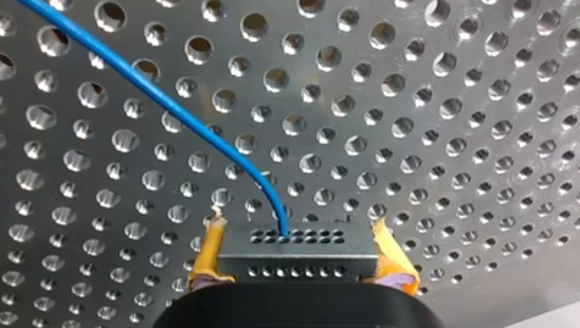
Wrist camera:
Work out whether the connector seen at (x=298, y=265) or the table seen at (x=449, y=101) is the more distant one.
the table
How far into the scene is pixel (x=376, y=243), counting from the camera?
roughly 0.119 meters
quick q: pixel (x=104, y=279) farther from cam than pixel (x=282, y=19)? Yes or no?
yes
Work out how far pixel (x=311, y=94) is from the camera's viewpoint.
roughly 0.165 meters
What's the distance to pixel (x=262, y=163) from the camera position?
roughly 0.178 meters
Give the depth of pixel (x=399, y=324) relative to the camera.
roughly 0.075 meters
